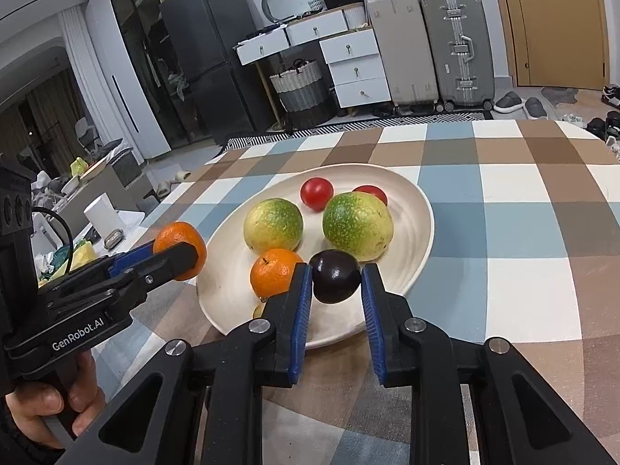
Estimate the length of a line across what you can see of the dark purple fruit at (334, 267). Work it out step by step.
Physical size ~ 2.6 cm
Edge pixels: (332, 249), (340, 302)
Apparent size = sqrt((340 - 332)**2 + (302 - 249)**2) = 54 px
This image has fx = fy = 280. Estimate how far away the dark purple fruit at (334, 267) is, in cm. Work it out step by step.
Distance = focal length * physical size / apparent size = 280 * 2.6 / 54 = 13.5 cm
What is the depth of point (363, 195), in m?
0.197
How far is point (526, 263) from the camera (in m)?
0.163
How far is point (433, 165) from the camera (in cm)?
29.5
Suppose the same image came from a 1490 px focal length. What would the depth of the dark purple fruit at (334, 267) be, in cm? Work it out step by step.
Distance = focal length * physical size / apparent size = 1490 * 2.6 / 54 = 71.7 cm
